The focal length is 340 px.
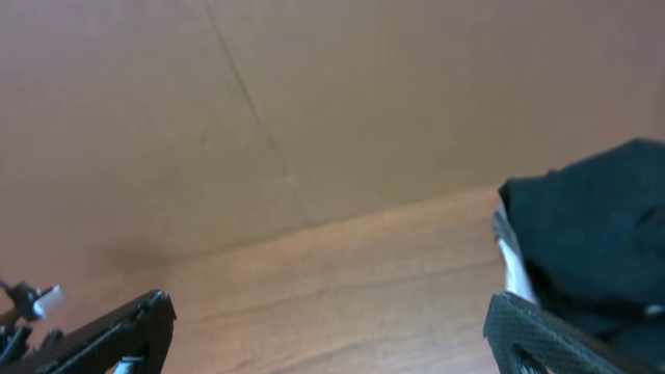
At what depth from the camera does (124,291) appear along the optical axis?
27.34 inches

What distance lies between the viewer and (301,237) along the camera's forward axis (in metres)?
0.661

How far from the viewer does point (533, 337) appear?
75 millimetres

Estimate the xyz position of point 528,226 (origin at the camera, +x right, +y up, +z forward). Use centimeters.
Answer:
(19.1, -4.0, 32.2)

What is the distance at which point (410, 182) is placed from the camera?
0.617 metres

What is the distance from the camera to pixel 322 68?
0.481 m

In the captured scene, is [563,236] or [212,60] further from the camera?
[212,60]

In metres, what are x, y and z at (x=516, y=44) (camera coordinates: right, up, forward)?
(0.264, 0.200, 0.471)

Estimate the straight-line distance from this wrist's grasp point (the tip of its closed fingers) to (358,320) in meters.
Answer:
0.422

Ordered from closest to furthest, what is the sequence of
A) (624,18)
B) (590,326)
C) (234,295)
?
(590,326), (624,18), (234,295)

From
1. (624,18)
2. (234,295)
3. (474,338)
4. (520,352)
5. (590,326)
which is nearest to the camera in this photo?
(520,352)

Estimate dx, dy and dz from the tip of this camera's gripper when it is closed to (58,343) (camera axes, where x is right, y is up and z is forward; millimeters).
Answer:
(-51, 5, -32)

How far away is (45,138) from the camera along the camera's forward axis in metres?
0.521

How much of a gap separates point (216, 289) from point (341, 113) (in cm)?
38.9

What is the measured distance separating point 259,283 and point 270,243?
95 mm

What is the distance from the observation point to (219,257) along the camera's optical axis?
689 mm

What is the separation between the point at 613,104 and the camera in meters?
0.531

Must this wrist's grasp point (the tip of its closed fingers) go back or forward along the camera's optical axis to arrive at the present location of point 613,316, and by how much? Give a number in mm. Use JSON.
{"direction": "forward", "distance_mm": 177}

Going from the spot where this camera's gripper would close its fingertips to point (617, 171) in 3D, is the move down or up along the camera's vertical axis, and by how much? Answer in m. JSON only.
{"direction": "up", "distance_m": 0.049}

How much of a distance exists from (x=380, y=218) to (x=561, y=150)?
13.27 inches

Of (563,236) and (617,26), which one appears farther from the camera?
(617,26)

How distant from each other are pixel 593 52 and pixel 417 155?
0.287 m

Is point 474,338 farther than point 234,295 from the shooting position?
No

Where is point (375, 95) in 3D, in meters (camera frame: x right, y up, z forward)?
(0.070, 0.137, 0.509)

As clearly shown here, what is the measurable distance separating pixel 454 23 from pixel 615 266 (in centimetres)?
34.3

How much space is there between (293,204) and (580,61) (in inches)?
20.02

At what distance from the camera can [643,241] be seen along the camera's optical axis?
0.277m
